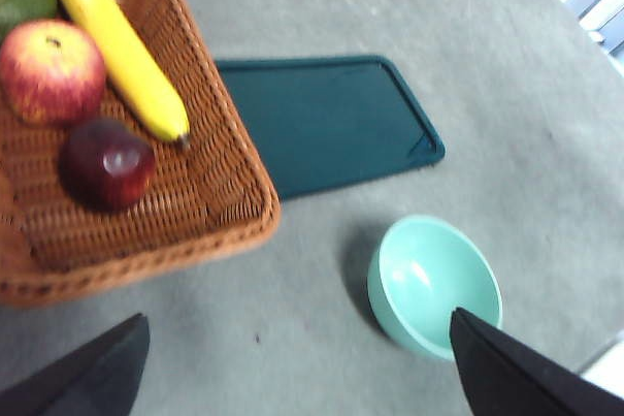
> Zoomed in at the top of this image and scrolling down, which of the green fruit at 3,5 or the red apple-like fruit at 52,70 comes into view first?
The green fruit
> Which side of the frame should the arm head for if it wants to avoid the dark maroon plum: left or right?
Right
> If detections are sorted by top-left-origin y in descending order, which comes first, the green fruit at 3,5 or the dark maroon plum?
The dark maroon plum
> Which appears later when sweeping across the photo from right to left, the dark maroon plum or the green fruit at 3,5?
The green fruit
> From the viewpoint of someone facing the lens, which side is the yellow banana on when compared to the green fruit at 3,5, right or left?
Left
